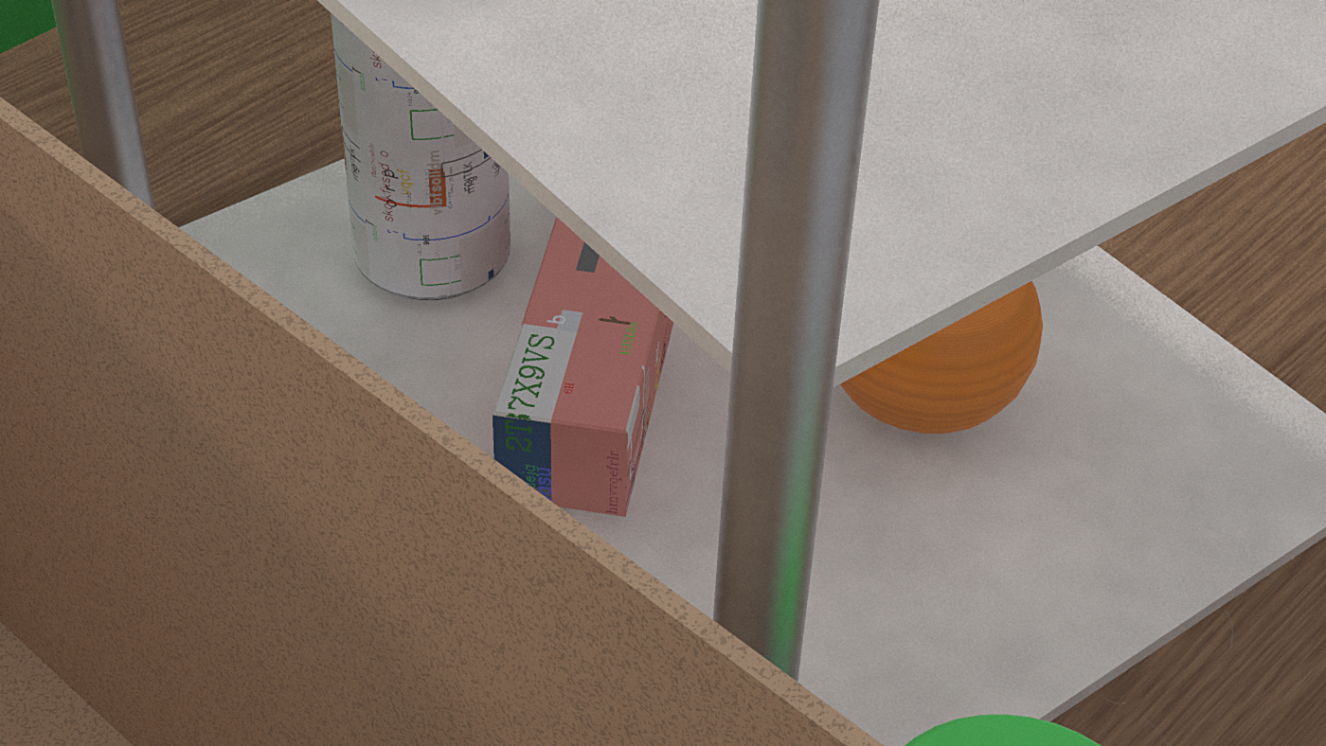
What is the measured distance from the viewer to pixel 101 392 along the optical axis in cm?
46.4

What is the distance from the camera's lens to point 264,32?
0.826 meters

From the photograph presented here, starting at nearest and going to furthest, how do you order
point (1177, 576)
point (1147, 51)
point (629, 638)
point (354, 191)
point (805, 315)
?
point (629, 638)
point (805, 315)
point (1147, 51)
point (1177, 576)
point (354, 191)

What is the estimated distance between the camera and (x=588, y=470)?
0.630m

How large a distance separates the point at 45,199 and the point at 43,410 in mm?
80

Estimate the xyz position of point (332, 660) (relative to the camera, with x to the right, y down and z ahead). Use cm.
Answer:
(-6.9, 6.0, 44.9)

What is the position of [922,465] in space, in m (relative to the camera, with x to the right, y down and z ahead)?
(0.080, 0.029, 0.662)

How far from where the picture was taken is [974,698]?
0.598 m

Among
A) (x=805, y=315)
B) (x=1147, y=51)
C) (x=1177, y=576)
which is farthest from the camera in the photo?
(x=1177, y=576)

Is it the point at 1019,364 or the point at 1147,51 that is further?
the point at 1019,364

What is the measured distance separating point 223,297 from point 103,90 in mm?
297

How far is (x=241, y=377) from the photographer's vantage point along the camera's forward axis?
40.9 centimetres

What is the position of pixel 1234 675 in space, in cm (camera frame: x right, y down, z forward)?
(16.4, 8.7, 61.4)

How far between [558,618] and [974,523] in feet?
0.983

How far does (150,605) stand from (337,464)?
0.446 ft

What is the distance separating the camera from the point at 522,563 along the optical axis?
1.202ft

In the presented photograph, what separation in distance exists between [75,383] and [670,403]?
0.245 meters

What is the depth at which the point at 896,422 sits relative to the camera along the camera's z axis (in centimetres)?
65.2

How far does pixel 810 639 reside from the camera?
611mm

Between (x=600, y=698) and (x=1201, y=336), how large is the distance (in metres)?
0.393

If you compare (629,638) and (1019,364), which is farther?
(1019,364)

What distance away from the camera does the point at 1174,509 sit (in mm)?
652

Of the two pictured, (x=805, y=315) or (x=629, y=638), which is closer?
(x=629, y=638)
